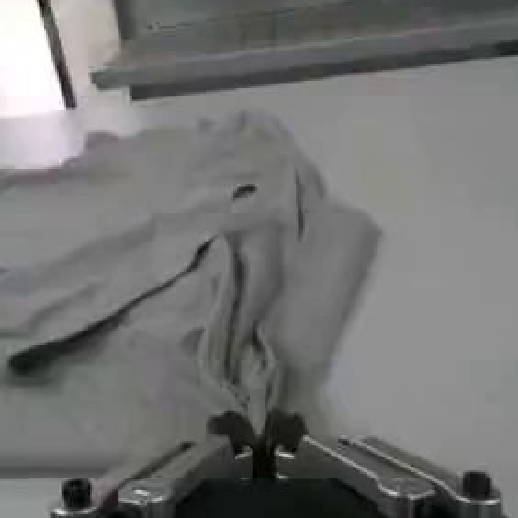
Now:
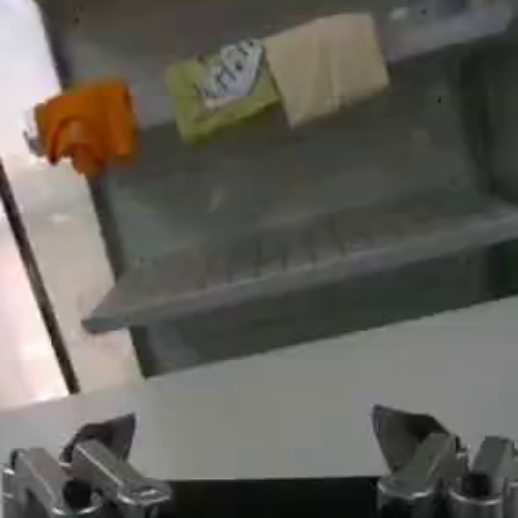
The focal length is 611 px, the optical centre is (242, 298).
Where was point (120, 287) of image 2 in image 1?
[127, 50]
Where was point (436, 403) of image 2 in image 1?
[442, 116]
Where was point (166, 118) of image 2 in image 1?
out of view
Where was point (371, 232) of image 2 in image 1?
[391, 19]
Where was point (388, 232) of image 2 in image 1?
[408, 20]
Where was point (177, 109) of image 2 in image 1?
out of view
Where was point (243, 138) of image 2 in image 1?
out of view
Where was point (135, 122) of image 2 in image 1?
out of view
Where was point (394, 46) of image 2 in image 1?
out of view
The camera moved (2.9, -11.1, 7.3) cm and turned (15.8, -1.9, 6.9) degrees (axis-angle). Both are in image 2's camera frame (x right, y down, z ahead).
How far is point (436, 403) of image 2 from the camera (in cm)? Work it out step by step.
In image 1: (442, 116)
Lens distortion: small
Corrected for the turn = (442, 116) rotated by (-15.8, 1.9, -6.9) degrees = (442, 266)
Parallax in y = 266 - 403 = -137 px
Pixels from centre = 266 - 298 = -32 px
Depth = (focal length * move down - pixels from centre * move ahead) / parallax = (611 * (-11.1) - (-32) * 7.3) / (-137) = (-6782.1 - (-233.6)) / (-137) = -6548.5 / (-137) = 47.8 cm
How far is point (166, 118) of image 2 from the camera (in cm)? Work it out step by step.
In image 1: out of view, so can't triangulate
Depth ~ 113.1 cm
